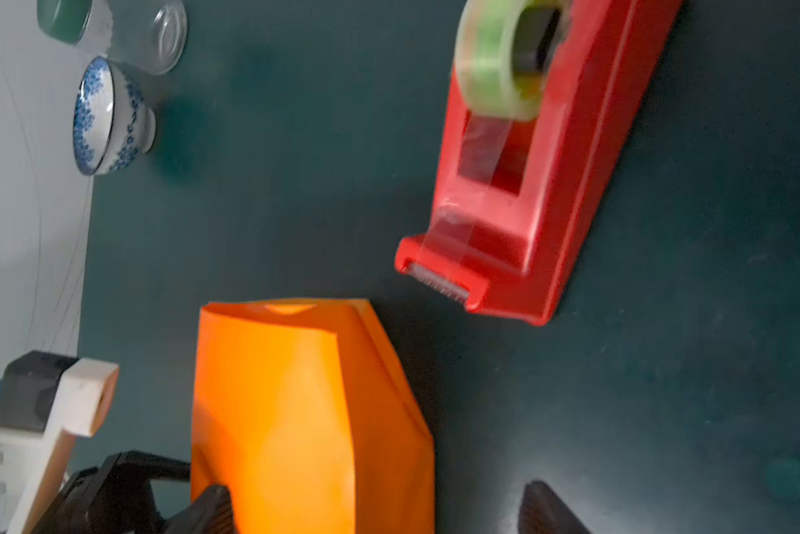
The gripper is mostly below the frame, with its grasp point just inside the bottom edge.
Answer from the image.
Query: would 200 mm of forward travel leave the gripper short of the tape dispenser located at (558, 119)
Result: Nope
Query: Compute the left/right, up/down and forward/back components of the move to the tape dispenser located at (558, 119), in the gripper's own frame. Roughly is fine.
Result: Right: 0.07 m, up: 0.06 m, forward: 0.09 m
